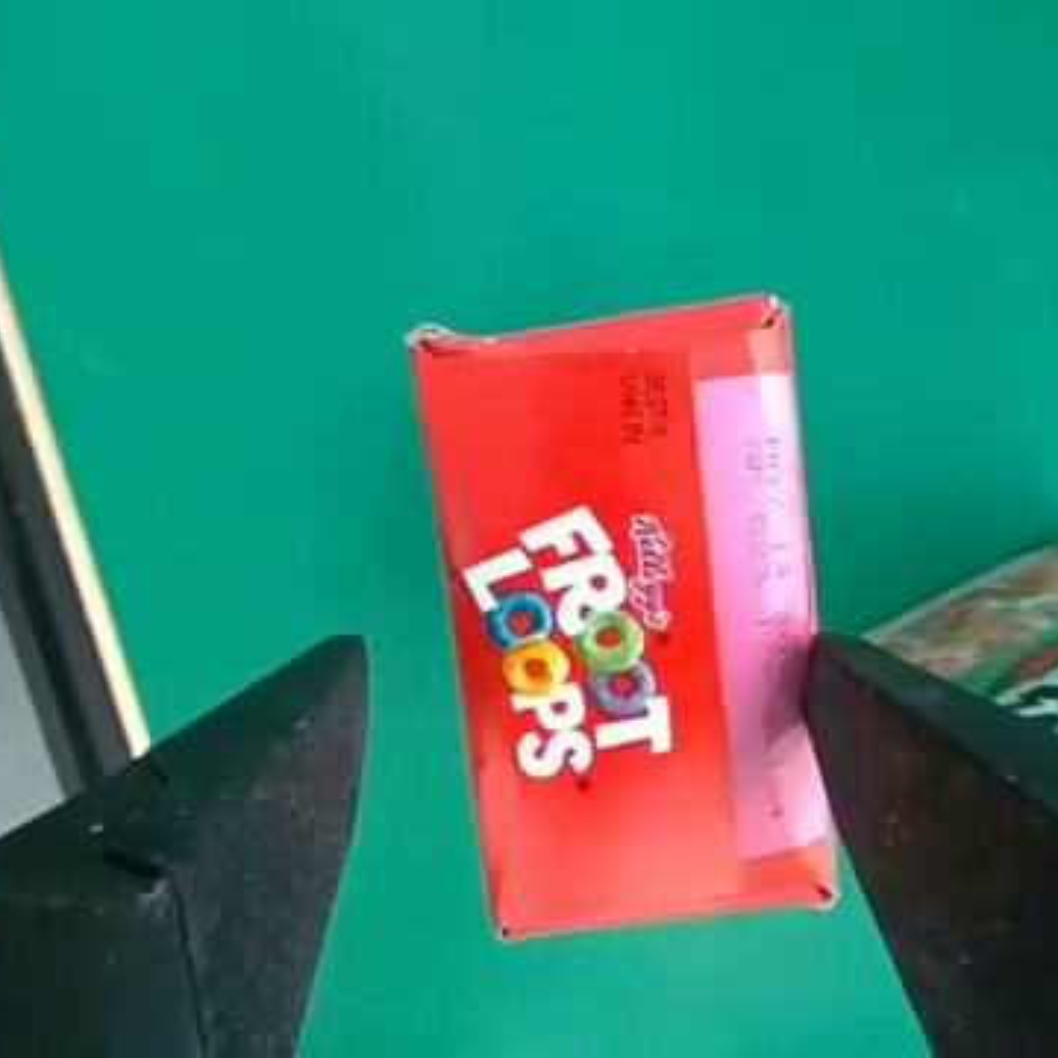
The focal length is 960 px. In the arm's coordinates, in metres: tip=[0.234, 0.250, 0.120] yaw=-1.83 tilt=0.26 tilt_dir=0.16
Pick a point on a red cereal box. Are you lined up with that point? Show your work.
Red cereal box: pixel (615, 424)
Going straight down, the gripper lands at: (610, 686)
Offset right in the picture ~ 0.001 m
Offset up in the picture ~ 0.029 m
Picture right, in the arm's axes = (cos(yaw), sin(yaw)) = (cos(-1.83), sin(-1.83)) = (-0.256, -0.967)
Picture up, in the arm's axes = (-sin(yaw), cos(yaw)) = (0.967, -0.256)
Move = offset right * picture right + offset up * picture up = 0.001 * (-0.256, -0.967) + 0.029 * (0.967, -0.256) = (0.028, -0.008) m
New position = tip + move = (0.234, 0.250) + (0.028, -0.008) = (0.262, 0.242) m
Length of the move = sqrt(0.028**2 + (-0.008)**2) = 0.029 m
Lined up (within 0.02 m)? 0.029 >= 0.02, so no
